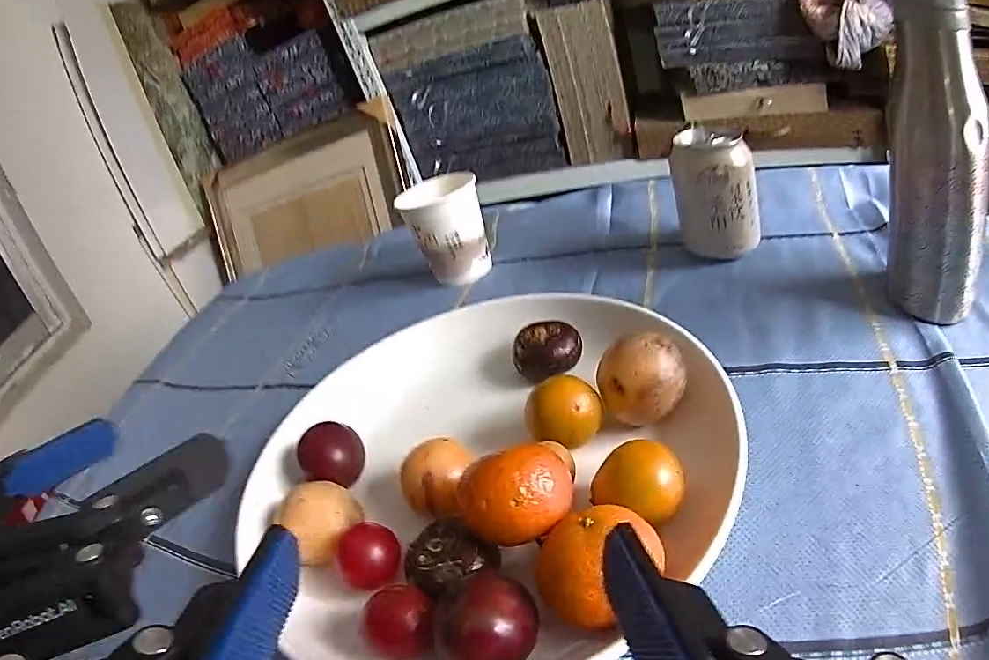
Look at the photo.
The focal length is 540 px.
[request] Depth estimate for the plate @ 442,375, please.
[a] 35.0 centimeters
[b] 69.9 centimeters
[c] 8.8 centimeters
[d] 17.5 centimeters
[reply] [a]
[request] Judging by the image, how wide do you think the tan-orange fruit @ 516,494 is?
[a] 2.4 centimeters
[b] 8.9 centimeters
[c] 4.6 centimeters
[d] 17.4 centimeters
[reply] [c]
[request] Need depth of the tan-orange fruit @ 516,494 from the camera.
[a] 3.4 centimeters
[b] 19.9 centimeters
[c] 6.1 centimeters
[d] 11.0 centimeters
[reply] [b]
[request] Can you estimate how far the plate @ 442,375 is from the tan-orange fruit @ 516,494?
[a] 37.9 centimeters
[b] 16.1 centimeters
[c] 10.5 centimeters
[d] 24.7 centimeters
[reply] [b]
